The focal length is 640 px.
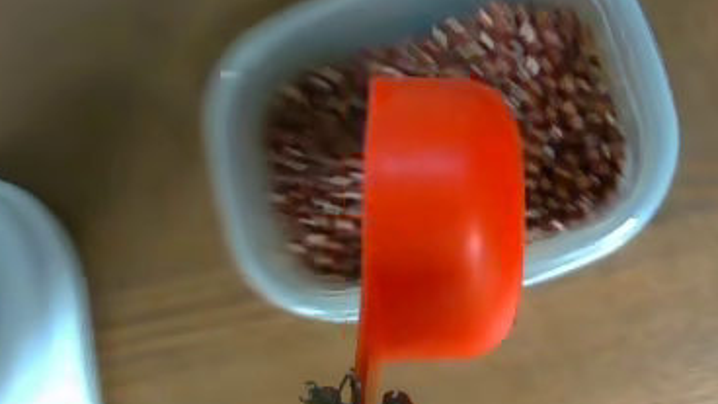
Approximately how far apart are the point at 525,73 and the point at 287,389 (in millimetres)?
183

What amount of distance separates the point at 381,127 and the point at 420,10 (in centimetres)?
15.0

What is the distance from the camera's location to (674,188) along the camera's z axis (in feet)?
0.856

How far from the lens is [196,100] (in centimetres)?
33.7

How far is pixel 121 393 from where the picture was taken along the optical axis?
0.336m

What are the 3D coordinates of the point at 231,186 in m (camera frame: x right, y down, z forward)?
(-0.048, -0.006, 0.242)

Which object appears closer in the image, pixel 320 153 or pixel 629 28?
pixel 629 28

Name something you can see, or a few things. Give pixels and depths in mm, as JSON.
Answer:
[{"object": "beans", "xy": [572, 94], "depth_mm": 234}, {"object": "red scoop", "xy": [439, 221], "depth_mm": 96}]

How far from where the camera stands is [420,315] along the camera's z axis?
9.7 centimetres

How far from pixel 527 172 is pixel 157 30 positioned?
0.224 meters

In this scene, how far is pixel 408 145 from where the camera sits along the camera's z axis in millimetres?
100

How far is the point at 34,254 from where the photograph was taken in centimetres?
32.5

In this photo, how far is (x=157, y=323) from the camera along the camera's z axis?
1.092 feet

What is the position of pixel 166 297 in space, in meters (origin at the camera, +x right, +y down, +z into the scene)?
(-0.100, 0.050, 0.332)

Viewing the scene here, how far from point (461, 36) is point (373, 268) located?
17.1cm

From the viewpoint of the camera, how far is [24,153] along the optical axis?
1.215ft

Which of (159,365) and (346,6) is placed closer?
(346,6)

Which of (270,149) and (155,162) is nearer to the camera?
(270,149)
